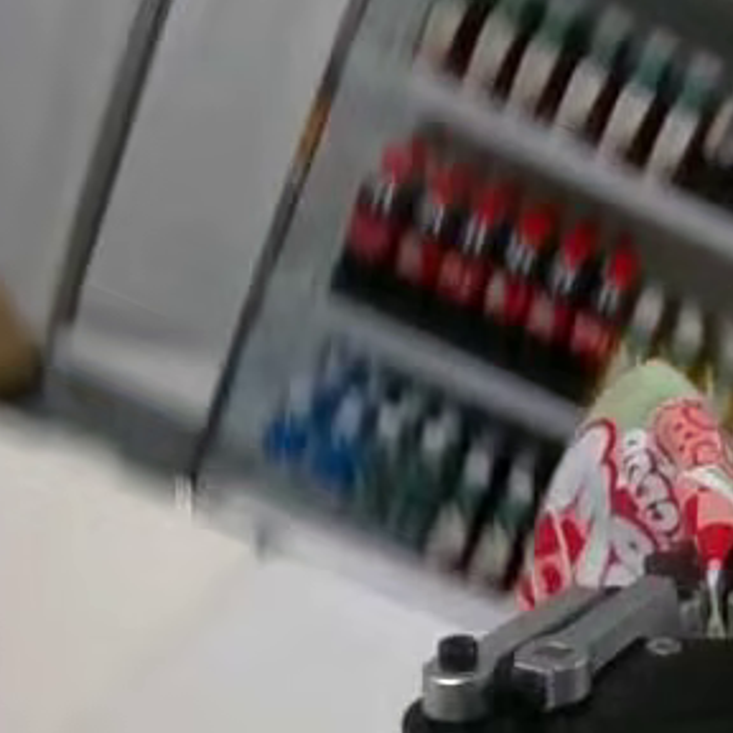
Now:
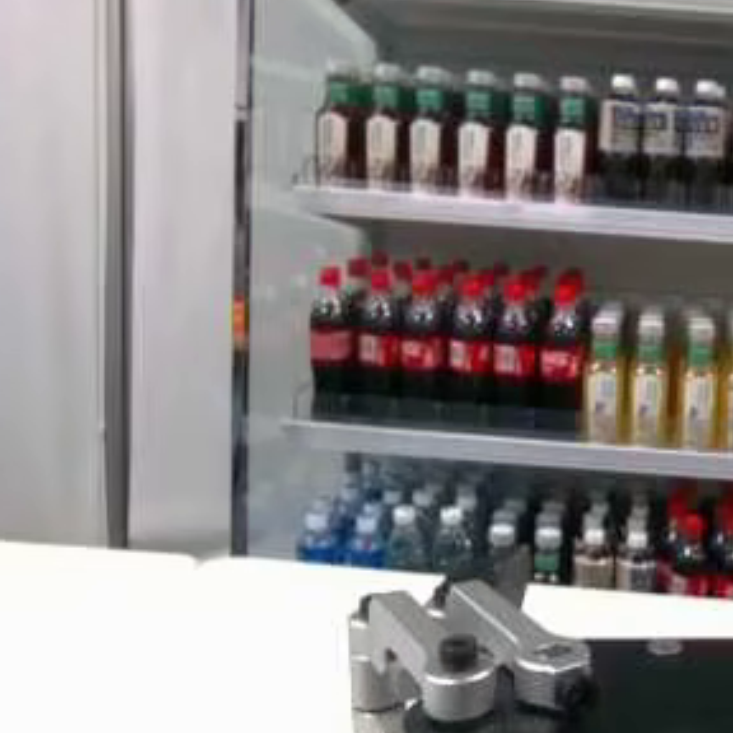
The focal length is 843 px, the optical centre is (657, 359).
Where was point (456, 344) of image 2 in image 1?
[497, 279]
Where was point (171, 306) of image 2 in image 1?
[196, 93]
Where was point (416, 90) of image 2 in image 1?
[547, 6]
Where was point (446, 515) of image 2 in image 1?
[429, 433]
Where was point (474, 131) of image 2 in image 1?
[590, 73]
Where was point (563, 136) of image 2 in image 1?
[675, 119]
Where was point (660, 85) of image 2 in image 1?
out of view
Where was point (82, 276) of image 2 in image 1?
[110, 24]
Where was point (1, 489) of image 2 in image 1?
out of view
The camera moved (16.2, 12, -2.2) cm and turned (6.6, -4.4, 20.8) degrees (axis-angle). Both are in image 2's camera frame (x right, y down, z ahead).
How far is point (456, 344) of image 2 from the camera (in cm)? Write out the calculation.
In image 1: (497, 279)
Lens distortion: small
With the camera's turn undone = (497, 279) rotated by (-6.6, 4.4, -20.8) degrees = (562, 424)
Parallax in x = 562 - 456 = 106 px
Pixels from centre = 562 - 657 = -95 px
Depth = (focal length × move right - pixels from centre × move ahead) / parallax = (843 × 16.2 - (-95) × (-2.2)) / 106 = (13656.6 - 209) / 106 = 13447.6 / 106 = 126.9 cm
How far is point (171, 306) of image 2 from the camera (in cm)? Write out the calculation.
In image 1: (196, 93)
Lens distortion: small
With the camera's turn undone = (196, 93) rotated by (-6.6, 4.4, -20.8) degrees = (240, 360)
Parallax in x = 240 - 171 = 69 px
Pixels from centre = 240 - 657 = -417 px
Depth = (focal length × move right - pixels from centre × move ahead) / parallax = (843 × 16.2 - (-417) × (-2.2)) / 69 = (13656.6 - 917.4) / 69 = 12739.2 / 69 = 184.6 cm
